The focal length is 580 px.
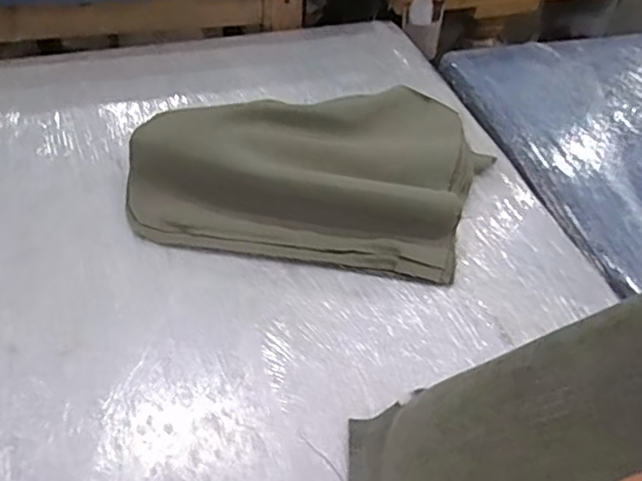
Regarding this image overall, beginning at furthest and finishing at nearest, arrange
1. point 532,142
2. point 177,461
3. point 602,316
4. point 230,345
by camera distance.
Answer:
point 532,142 → point 230,345 → point 177,461 → point 602,316

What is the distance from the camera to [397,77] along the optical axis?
1130mm

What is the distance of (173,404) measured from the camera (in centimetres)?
64.0

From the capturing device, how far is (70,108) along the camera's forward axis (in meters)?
0.987

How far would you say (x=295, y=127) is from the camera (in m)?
0.861

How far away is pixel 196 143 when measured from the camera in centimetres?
82.2

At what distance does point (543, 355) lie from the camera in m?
0.469

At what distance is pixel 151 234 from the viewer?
0.802 m

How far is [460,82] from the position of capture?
112.2 cm

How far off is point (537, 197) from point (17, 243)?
2.518 feet

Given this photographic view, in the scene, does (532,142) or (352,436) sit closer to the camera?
(352,436)

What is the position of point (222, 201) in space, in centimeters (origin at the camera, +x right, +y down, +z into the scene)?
(-14.0, -5.5, 81.8)

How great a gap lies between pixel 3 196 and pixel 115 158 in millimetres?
171

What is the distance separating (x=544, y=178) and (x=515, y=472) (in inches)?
23.66

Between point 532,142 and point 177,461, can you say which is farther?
point 532,142

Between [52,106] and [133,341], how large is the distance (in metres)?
0.546

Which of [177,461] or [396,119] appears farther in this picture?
[396,119]

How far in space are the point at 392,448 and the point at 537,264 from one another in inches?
14.51

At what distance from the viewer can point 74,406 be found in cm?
63.5

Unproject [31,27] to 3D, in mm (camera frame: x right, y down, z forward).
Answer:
(-571, -421, 1140)

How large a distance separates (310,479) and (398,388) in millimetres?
144

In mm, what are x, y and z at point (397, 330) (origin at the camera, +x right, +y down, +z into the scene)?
(95, 112, 719)

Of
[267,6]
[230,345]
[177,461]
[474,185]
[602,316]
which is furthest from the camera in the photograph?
[267,6]
